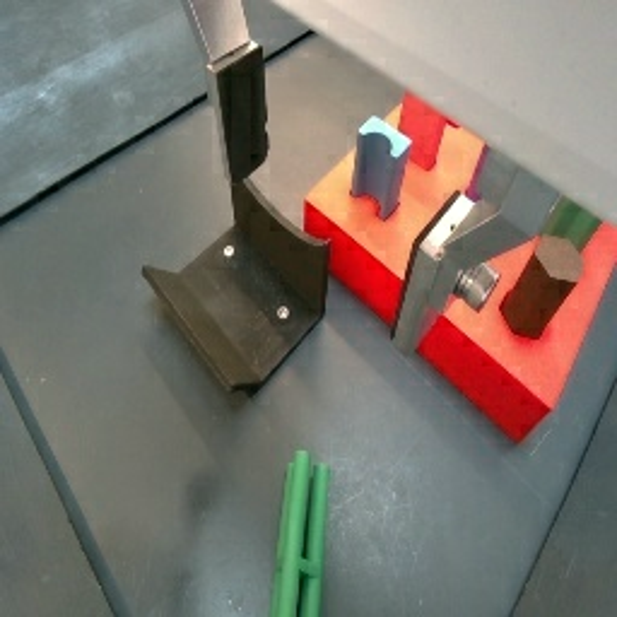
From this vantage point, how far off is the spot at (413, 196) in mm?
344
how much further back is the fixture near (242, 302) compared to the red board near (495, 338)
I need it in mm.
63
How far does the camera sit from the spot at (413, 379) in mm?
317
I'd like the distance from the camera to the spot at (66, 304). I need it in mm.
344
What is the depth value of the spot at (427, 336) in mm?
311
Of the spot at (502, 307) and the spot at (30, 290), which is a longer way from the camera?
spot at (30, 290)
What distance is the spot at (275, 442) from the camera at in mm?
292
